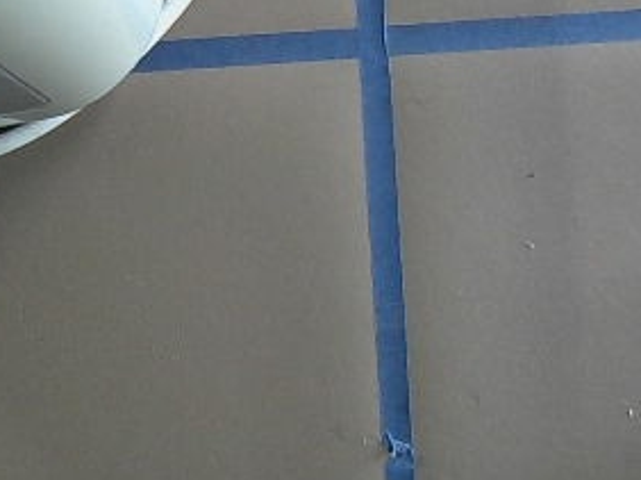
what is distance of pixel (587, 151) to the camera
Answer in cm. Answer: 35.1
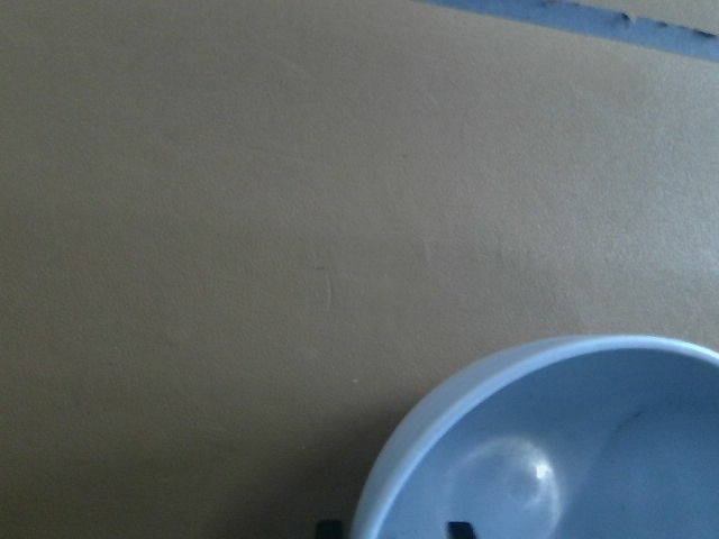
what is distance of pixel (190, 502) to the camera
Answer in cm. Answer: 16.4
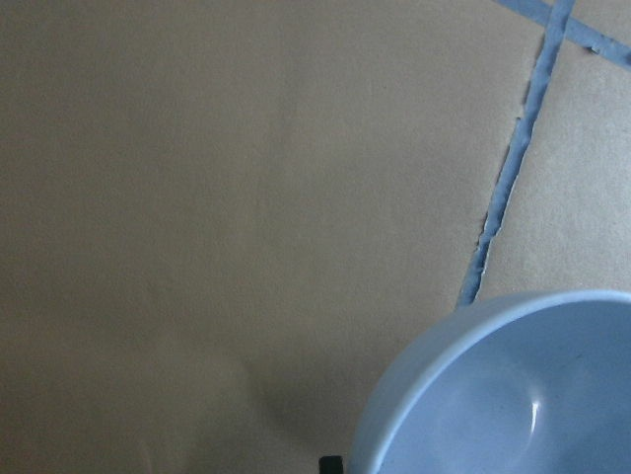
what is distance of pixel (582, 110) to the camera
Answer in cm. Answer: 21.6
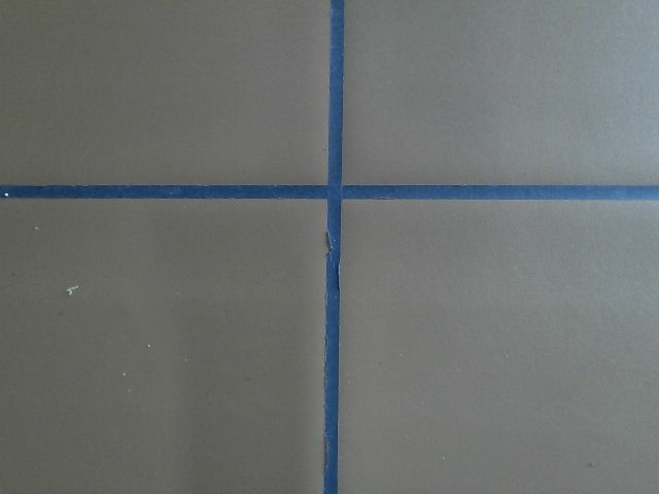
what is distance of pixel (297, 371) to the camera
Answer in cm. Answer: 35.0
